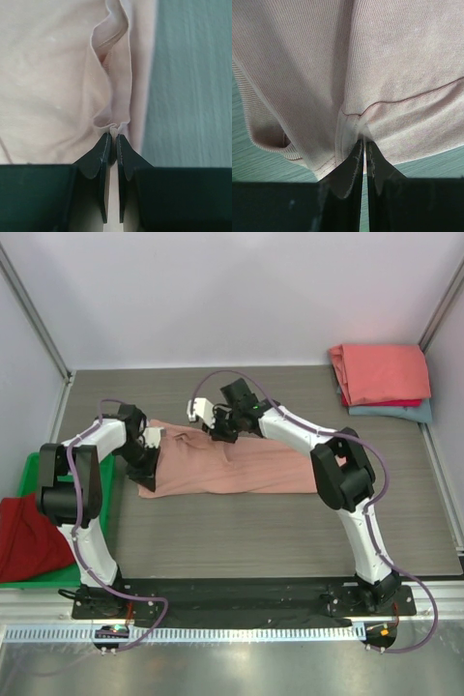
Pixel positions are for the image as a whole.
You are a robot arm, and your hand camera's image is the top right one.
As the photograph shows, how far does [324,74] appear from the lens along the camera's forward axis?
0.106m

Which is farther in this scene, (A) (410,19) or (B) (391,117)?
(B) (391,117)

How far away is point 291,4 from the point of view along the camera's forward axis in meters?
0.082

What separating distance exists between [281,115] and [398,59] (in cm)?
6.4

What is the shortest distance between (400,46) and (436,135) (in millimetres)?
69

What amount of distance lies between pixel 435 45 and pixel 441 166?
0.441 feet

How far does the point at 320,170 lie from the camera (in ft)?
0.473

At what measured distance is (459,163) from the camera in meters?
0.205

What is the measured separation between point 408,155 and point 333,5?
0.105 meters

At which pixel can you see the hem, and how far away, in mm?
(353, 128), 124 mm

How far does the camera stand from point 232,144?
0.132m

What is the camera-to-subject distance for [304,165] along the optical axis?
0.142 meters

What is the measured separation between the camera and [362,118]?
4.77 inches

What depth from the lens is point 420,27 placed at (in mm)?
95

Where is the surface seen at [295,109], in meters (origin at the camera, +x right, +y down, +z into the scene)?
(-0.026, -0.003, 0.115)

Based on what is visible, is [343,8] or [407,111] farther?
[407,111]

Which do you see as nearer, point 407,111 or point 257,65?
point 257,65

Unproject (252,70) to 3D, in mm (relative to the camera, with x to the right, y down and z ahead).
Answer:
(-39, -19, 97)
